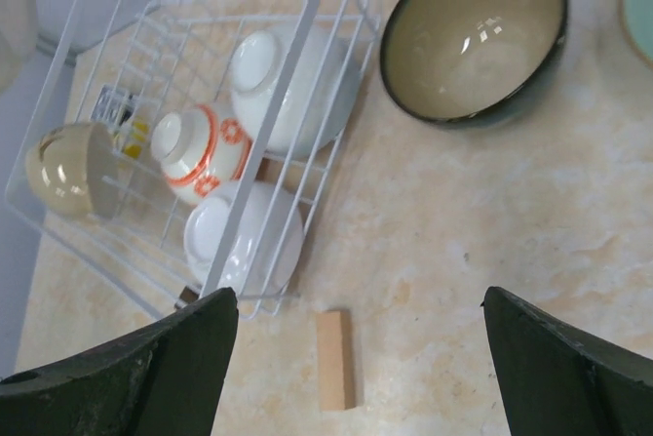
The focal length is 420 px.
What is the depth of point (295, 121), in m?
0.341
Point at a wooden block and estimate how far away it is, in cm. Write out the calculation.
Location: (335, 356)
Edges: (332, 310), (338, 409)
Apparent span = √((338 − 332)² + (409 − 310)²) = 99 px
True span ≈ 7.5 cm
Depth = focal length × true span ÷ apparent span = 420 × 7.5 ÷ 99 = 31.8 cm
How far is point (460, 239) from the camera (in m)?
0.311
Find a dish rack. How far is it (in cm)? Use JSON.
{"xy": [160, 59], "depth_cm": 59.7}
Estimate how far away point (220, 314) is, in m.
0.129
